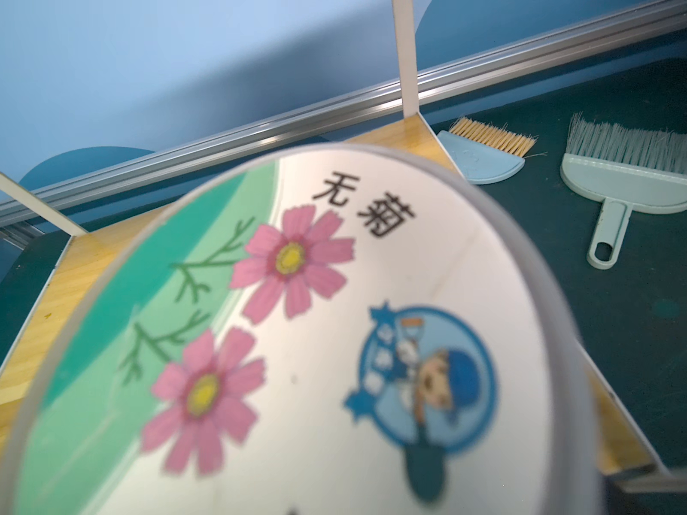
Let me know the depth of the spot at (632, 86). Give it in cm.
The depth is 38.7cm.
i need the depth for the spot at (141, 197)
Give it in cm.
Maybe 49.8cm.
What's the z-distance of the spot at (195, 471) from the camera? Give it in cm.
Estimated at 6.4cm.
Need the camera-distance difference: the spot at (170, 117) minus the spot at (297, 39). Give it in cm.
By about 5.9cm.
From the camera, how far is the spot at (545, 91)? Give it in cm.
Depth: 41.9cm.
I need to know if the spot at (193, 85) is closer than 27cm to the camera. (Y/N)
N
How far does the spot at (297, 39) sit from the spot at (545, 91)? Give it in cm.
Somewhere around 35.9cm.
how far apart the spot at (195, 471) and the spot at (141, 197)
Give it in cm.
Just about 56.1cm.
